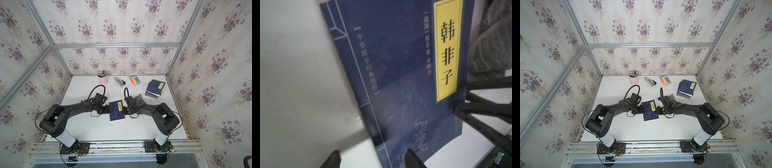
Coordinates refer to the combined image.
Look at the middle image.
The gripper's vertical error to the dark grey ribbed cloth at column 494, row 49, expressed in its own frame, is 7 cm up.
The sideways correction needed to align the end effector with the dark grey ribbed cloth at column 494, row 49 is 17 cm to the right.
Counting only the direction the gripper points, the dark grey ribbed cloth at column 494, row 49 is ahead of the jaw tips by 10 cm.
